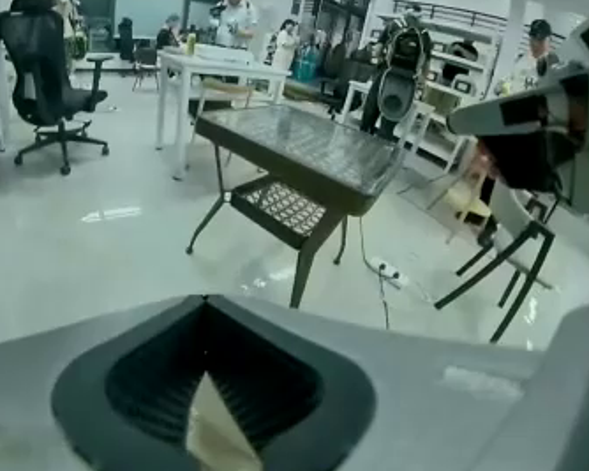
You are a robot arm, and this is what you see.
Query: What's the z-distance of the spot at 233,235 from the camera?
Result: Looks like 1.35 m.
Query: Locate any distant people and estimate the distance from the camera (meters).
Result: 231,13, 1.76 m
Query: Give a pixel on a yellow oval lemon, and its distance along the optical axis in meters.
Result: I don't see the yellow oval lemon anywhere in the frame.
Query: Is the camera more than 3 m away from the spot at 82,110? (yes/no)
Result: no
